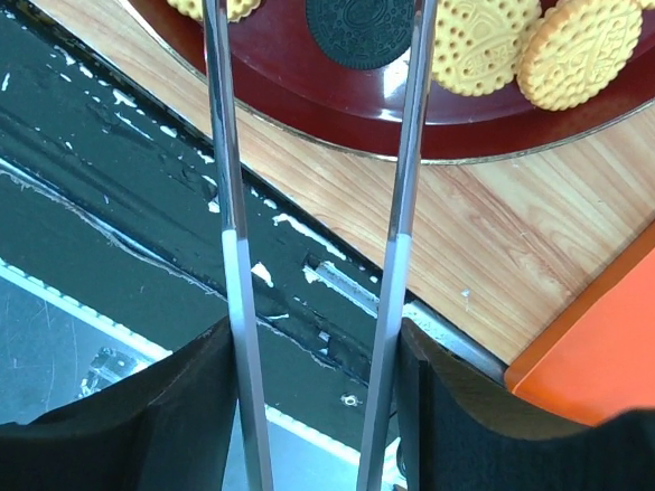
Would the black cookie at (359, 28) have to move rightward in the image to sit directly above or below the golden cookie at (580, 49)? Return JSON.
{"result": "yes"}
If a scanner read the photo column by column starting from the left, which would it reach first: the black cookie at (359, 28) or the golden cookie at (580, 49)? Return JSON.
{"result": "the black cookie"}
